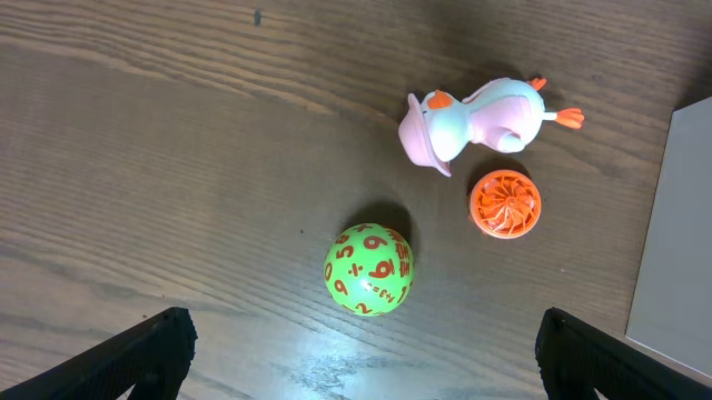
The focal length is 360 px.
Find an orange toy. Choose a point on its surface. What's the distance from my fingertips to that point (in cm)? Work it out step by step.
Where the fingertips would meet: at (354, 328), depth ≈ 9.5 cm
Orange toy: at (505, 198), depth ≈ 27.0 cm
Forward = object depth − fingertip depth = 27.0 − 9.5 = 17.5 cm
Right of the fingertips ≈ 11.1 cm
Down from the fingertips ≈ -3.5 cm
Distance = √(forward² + right² + down²) = √(17.5² + 11.1² + (-3.5)²) = 21.0 cm
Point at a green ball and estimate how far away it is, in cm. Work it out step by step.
Location: (369, 271)
Opposite edges: (349, 310), (390, 229)
Apparent span = √((390 − 349)² + (310 − 229)²) = 91 px
True span ≈ 6.2 cm
Distance = focal length × true span ÷ apparent span = 360 × 6.2 ÷ 91 = 24.5 cm
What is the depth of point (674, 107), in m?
0.29
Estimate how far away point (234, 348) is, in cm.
30.7
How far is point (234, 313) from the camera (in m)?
0.31
